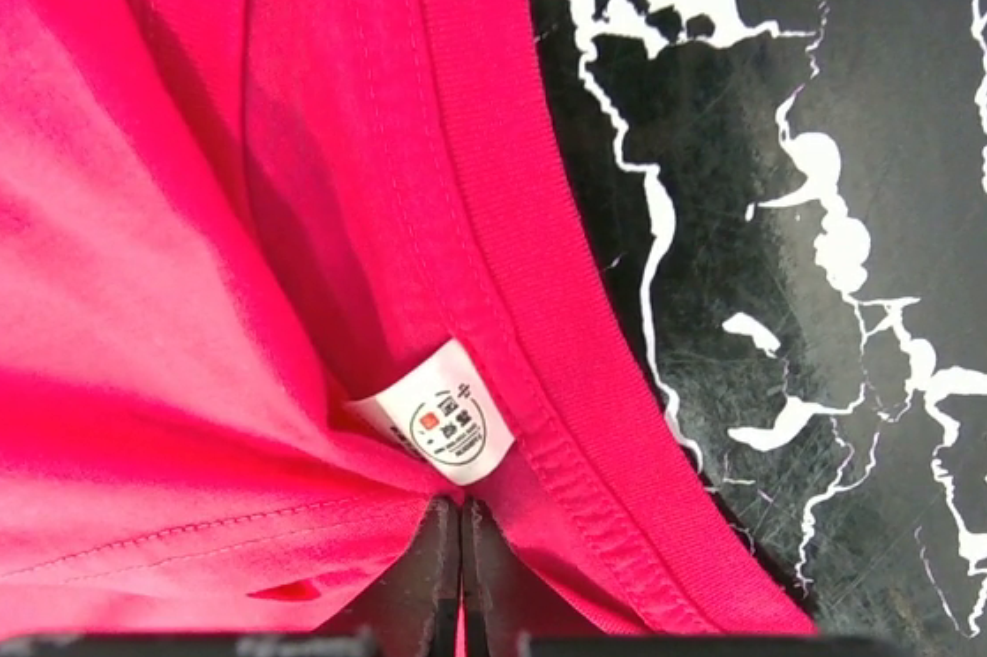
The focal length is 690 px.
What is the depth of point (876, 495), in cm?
13.8
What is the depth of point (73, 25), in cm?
10.4
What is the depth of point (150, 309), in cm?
12.7
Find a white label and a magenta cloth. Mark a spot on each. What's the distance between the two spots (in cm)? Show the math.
White label: pixel (438, 414), depth: about 13.2 cm
Magenta cloth: pixel (196, 216), depth: about 11.5 cm
Gap in the image plane: about 5.2 cm
Depth gap = 13.2 - 11.5 = 1.7 cm
Straight-line distance = sqrt(gap in the image plane^2 + depth gap^2) = sqrt(5.2^2 + 1.7^2) = 5.5 cm
